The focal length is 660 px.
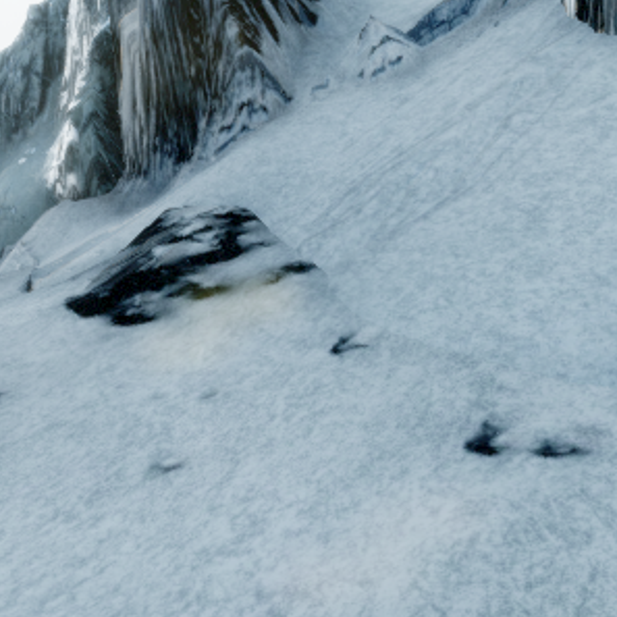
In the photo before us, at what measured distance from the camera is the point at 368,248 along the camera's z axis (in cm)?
449

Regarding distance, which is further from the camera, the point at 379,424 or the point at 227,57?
the point at 227,57

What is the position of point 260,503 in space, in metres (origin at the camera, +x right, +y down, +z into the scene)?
(-0.17, 0.70, 2.27)

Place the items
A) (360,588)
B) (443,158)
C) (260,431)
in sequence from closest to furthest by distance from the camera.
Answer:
1. (360,588)
2. (260,431)
3. (443,158)

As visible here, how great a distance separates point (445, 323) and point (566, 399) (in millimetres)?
921

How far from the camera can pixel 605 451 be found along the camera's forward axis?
81.5 inches

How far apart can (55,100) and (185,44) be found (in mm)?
4717

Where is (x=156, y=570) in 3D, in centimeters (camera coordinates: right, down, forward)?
(-49, 85, 202)

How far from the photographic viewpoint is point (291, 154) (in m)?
6.70

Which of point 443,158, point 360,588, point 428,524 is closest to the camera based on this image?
point 360,588

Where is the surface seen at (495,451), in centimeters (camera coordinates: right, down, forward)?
(63, 50, 223)

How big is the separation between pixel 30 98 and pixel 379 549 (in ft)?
40.3

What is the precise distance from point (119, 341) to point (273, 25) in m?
5.62

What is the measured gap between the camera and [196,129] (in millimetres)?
8658

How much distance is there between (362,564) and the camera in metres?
1.85

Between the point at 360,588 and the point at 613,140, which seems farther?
the point at 613,140

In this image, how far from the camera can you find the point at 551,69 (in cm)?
530

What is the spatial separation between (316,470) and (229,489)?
335mm

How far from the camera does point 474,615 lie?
155cm

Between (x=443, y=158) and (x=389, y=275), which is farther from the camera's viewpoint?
(x=443, y=158)

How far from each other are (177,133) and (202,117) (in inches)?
18.6

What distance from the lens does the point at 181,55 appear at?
8590mm

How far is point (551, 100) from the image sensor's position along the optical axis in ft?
16.1
